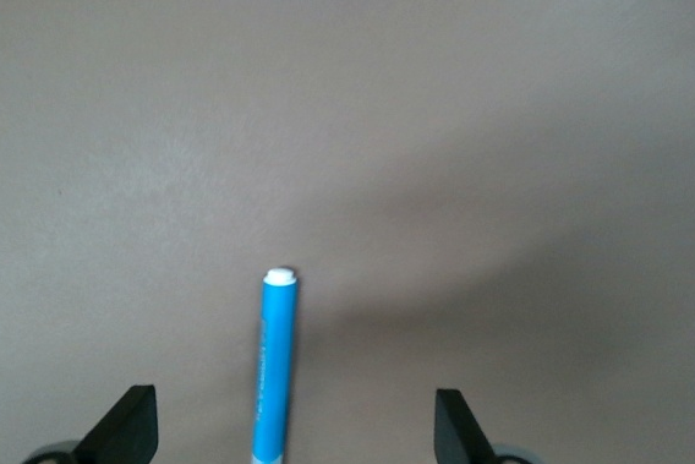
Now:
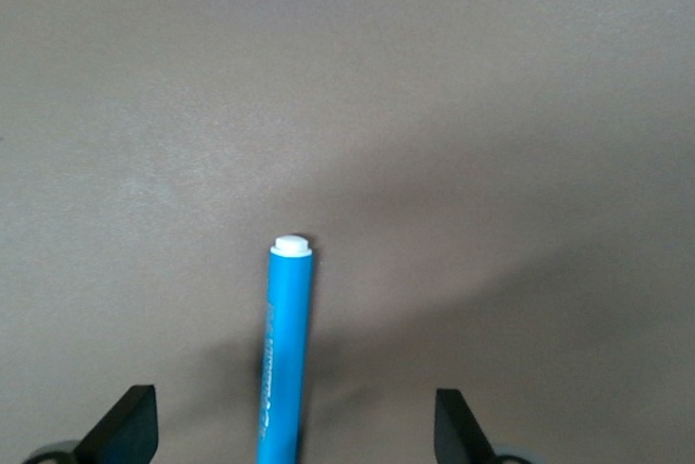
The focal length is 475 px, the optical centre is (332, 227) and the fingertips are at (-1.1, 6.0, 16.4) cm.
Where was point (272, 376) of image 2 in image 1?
[264, 375]
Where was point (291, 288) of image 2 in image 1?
[280, 309]
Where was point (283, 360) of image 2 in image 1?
[273, 364]
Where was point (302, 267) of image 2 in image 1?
[289, 293]
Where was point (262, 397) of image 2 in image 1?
[256, 389]
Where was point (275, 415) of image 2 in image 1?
[268, 404]
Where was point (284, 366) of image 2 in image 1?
[274, 369]
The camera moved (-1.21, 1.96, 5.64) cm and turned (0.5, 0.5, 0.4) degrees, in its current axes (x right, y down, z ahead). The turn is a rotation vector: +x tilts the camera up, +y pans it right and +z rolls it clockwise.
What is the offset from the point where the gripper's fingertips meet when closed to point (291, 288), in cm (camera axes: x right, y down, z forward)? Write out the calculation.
Same point in image 1: (280, 309)
Lens distortion: small
With the camera's turn undone = (280, 309) rotated by (-0.5, -0.5, -0.4) degrees = (276, 314)
Disparity in y = 314 - 288 = 26 px
Pixels from centre = 314 - 227 = 87 px
Depth = (focal length * move down - pixels from centre * move ahead) / disparity = (475 * 1.96 - 87 * 5.64) / 26 = (931 - 490.68) / 26 = 440.32 / 26 = 16.9 cm
Right of the camera = (x - centre x) * depth / focal length = (291 - 332) * 16.9 / 475 = -1.5 cm
Down from the camera = (y - centre y) * depth / focal length = (288 - 227) * 16.9 / 475 = 2.2 cm
From the fingertips = (right, down, depth) - fingertips = (-1.5, 2.2, 16.9) - (-1.1, 6.0, 16.4) = (-0.4, -3.8, 0.5) cm
Between the fingers? no
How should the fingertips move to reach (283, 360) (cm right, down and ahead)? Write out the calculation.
Same point in image 1: (273, 364)
Lens distortion: small
With the camera's turn undone = (273, 364) rotated by (-0.5, -0.5, -0.4) degrees = (270, 369)
Disparity in x = 270 - 283 = -13 px
Pixels from centre = 270 - 332 = -62 px
Depth = (focal length * move right - pixels from centre * move ahead) / disparity = (475 * (-1.21) - (-62) * 5.64) / (-13) = (-574.75 - (-349.68)) / (-13) = -225.07 / (-13) = 17.3 cm
Right of the camera = (x - centre x) * depth / focal length = (283 - 332) * 17.3 / 475 = -1.8 cm
Down from the camera = (y - centre y) * depth / focal length = (360 - 227) * 17.3 / 475 = 4.8 cm
From the fingertips = (right, down, depth) - fingertips = (-1.8, 4.8, 17.3) - (-1.1, 6.0, 16.4) = (-0.7, -1.2, 0.9) cm
Between the fingers? maybe
